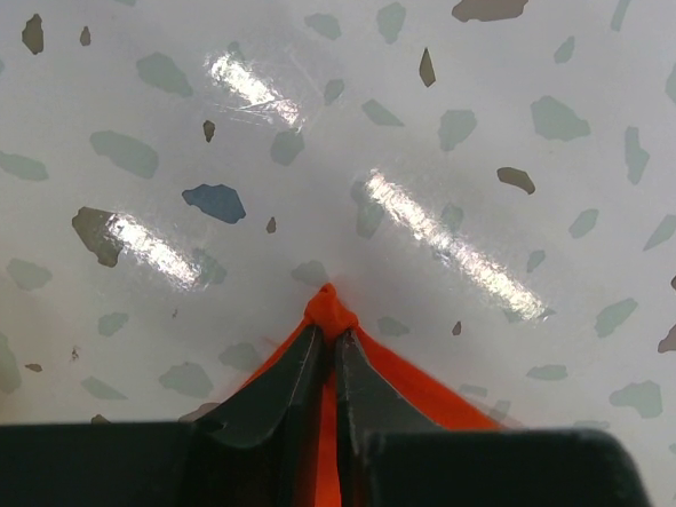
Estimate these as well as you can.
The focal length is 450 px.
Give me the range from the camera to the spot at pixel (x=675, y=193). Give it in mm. 145 mm
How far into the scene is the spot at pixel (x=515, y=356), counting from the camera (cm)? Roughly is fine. 16 cm
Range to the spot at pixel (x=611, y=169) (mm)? 143 mm
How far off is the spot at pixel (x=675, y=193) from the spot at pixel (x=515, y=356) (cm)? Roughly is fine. 8 cm
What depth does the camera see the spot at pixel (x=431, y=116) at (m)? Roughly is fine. 0.14 m
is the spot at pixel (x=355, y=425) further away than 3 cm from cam Yes
